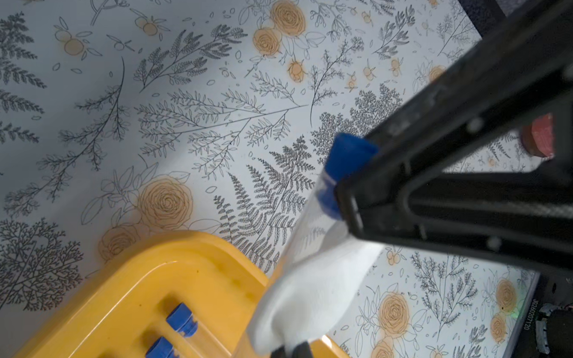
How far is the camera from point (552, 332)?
34.3 cm

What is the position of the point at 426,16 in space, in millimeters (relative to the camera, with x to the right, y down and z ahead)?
(190, -206, 399)

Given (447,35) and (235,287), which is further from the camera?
(447,35)

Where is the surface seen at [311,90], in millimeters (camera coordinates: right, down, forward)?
(26, -84, 298)

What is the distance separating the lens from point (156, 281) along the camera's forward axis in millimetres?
205

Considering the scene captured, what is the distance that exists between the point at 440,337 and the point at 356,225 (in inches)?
12.29

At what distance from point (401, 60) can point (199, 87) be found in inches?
9.90

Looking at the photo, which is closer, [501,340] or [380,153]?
[380,153]

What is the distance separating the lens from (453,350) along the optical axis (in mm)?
306

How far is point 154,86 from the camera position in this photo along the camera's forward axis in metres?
0.237

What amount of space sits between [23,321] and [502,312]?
18.33 inches

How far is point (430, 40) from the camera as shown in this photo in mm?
393

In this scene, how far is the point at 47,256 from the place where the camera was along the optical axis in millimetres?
187

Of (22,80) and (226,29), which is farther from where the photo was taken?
(226,29)

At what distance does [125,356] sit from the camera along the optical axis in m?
0.188

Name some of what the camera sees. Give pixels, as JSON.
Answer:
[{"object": "white cloth", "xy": [310, 294]}]

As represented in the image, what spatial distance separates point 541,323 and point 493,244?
0.425 meters

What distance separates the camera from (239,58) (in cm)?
27.3
